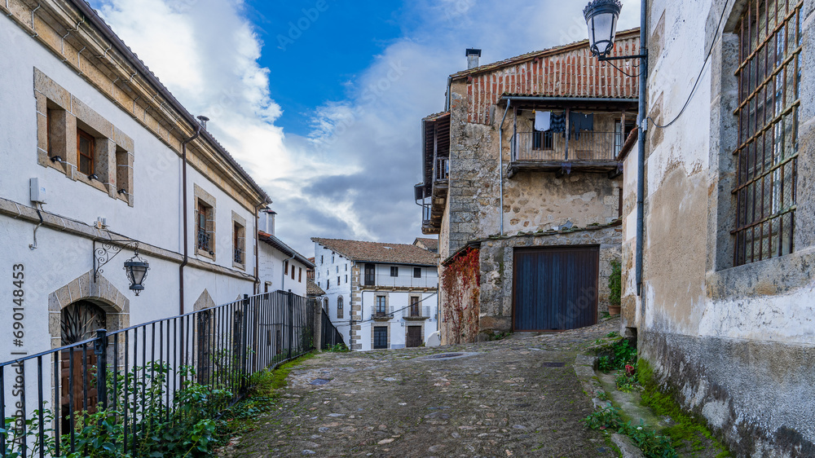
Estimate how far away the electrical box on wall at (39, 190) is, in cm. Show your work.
Edges: (37, 177), (38, 203)
Real span ~ 28.4 cm
Span in pixels = sqrt((38 - 37)**2 + (203 - 177)**2) = 26 px
Focal length ~ 530 px
Depth = focal length * real span / span in pixels = 530 * 28.4 / 26 = 578.9 cm
